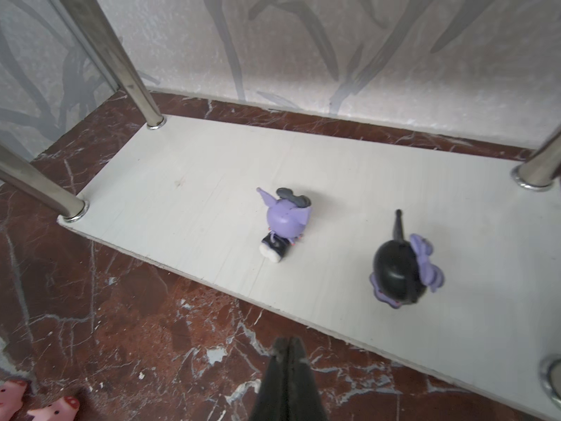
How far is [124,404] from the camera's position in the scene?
0.759ft

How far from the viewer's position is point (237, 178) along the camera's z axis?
27.7cm

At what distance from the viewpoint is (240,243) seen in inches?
9.07

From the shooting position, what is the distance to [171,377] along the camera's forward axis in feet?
0.777

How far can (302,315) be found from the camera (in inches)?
7.34

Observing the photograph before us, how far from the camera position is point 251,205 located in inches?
9.94

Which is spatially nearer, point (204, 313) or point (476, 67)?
point (204, 313)

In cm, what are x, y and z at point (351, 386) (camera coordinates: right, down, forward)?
(6.4, 14.7, 20.9)

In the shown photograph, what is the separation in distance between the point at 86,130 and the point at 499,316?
71.4 cm

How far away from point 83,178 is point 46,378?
0.300m

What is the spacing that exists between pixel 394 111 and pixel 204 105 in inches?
14.35

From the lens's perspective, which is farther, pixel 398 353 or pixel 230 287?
pixel 230 287

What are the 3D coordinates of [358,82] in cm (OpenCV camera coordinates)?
(12.7, -19.4, 38.4)

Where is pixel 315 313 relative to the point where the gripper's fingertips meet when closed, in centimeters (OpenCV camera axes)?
(2.5, 2.4, 9.0)

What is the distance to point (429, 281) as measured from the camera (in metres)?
0.132

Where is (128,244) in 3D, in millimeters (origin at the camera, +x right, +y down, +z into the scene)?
(-160, 33, 252)

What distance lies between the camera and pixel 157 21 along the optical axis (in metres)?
0.470

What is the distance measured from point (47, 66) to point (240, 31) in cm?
46.4

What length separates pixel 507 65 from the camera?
28.9 cm

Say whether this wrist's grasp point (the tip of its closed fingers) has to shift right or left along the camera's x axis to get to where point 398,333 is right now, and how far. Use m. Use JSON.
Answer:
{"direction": "right", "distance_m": 0.083}

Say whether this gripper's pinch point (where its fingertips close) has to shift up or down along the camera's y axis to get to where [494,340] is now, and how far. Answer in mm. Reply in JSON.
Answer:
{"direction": "down", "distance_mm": 30}

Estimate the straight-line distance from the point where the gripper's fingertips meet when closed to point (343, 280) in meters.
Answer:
0.112

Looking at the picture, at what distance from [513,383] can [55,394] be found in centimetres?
39.7

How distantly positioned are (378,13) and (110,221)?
1.353ft

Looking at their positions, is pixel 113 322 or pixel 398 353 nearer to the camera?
pixel 398 353

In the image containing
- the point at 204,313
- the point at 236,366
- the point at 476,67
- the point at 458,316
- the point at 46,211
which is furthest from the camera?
the point at 46,211

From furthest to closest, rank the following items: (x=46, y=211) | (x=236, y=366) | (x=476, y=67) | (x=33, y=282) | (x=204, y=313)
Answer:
1. (x=46, y=211)
2. (x=33, y=282)
3. (x=476, y=67)
4. (x=204, y=313)
5. (x=236, y=366)
